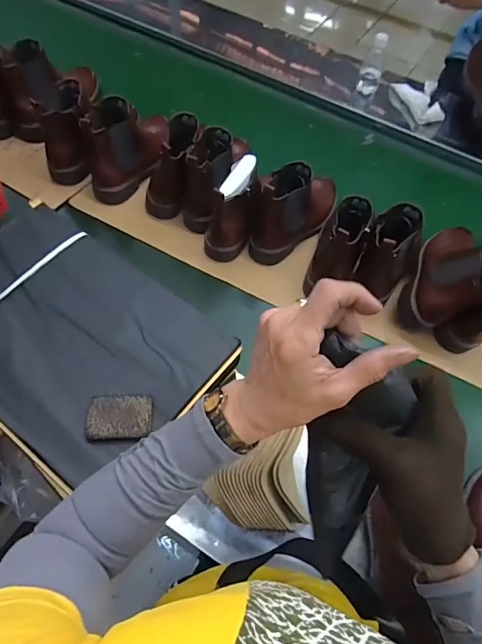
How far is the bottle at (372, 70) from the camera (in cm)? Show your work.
Opposite edges: (383, 32), (361, 109)
Physical size ≈ 19.7 cm
Apparent size = √((383 - 361)² + (109 - 32)²) = 80 px
Focal length ≈ 410 px
Distance from the camera = focal length × physical size / apparent size = 410 × 19.7 / 80 = 101.0 cm
